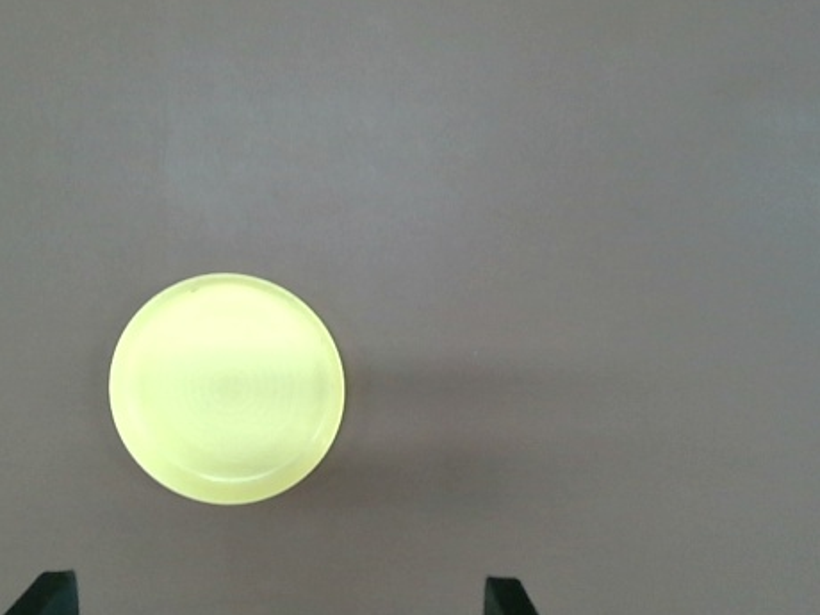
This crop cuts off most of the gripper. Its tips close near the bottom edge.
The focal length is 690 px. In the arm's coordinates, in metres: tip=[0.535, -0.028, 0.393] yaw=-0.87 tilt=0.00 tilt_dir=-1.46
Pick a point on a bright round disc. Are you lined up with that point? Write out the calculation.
Bright round disc: at (227, 371)
Where the gripper would land: (312, 356)
Error right in the picture ≈ -0.069 m
Error up in the picture ≈ -0.011 m
Picture right, in the arm's axes = (cos(yaw), sin(yaw)) = (cos(-0.87), sin(-0.87)) = (0.645, -0.764)
Picture up, in the arm's axes = (-sin(yaw), cos(yaw)) = (0.764, 0.645)
Move = error right × picture right + error up × picture up = -0.069 × (0.645, -0.764) + (-0.011) × (0.764, 0.645) = (-0.053, 0.046) m
New position = tip + move = (0.535, -0.028) + (-0.053, 0.046) = (0.482, 0.018) m
Distance to move = √((-0.053)² + 0.046²) = 0.070 m
Lined up (within 0.02 m)? 0.070 ≥ 0.02, so no
